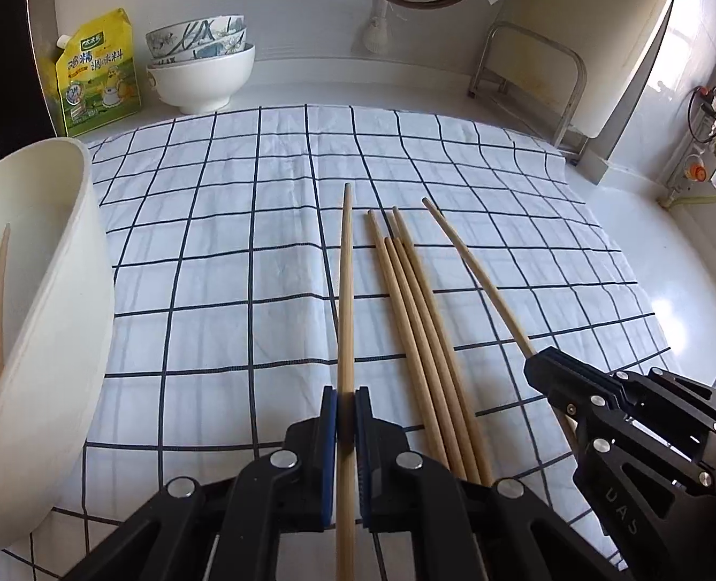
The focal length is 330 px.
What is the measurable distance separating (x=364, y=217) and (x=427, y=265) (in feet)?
0.186

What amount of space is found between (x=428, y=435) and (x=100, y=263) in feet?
0.592

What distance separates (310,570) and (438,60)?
62.5 cm

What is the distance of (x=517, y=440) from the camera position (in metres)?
0.144

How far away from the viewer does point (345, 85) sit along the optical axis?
42.2 centimetres

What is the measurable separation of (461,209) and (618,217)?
280mm

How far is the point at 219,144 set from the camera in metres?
0.267

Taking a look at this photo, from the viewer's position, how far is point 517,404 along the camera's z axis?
0.158 meters

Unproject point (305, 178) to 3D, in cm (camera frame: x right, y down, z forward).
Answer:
(-4.1, -9.0, 24.8)

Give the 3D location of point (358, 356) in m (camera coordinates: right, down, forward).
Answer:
(0.000, 0.033, 0.163)

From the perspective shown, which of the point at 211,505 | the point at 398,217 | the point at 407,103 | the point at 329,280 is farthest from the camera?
the point at 407,103

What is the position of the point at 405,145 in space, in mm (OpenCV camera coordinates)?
(48, -147, 306)

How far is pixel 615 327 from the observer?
0.204 metres

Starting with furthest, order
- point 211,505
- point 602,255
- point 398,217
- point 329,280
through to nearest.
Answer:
point 602,255, point 398,217, point 329,280, point 211,505

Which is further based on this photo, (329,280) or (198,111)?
(198,111)

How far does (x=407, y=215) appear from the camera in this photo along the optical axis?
23.7 centimetres

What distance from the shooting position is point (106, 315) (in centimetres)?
13.0

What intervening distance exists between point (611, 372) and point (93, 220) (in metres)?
0.326

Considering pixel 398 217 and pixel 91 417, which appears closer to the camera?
pixel 91 417

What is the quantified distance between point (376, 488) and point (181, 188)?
251mm

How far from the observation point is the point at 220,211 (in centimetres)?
21.4

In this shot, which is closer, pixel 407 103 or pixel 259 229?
pixel 259 229

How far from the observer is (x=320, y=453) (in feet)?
0.260
